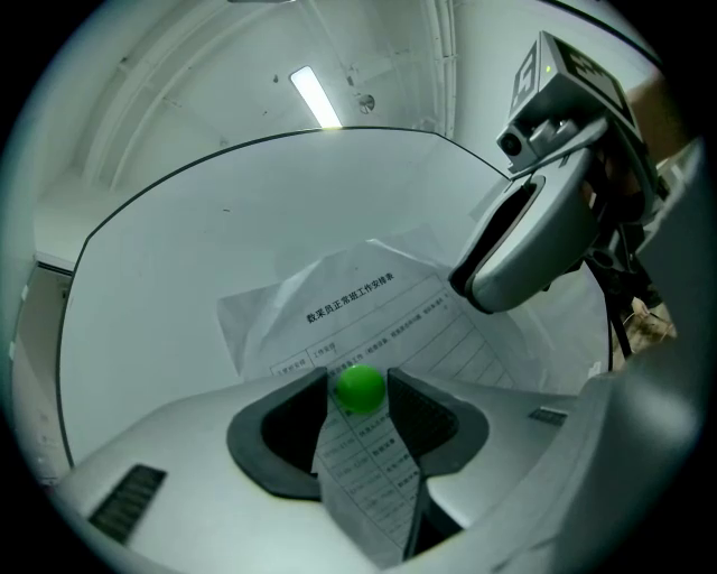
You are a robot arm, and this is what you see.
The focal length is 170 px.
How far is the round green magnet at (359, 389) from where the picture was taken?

About 4in.

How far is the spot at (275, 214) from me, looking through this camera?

Around 6in.

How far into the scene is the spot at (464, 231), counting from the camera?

Approximately 7in.

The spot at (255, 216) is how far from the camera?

The camera is 6in from the spot at (255, 216).

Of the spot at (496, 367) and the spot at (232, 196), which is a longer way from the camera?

My answer is the spot at (232, 196).

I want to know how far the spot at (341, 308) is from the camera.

5in from the camera.

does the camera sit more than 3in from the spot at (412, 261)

yes

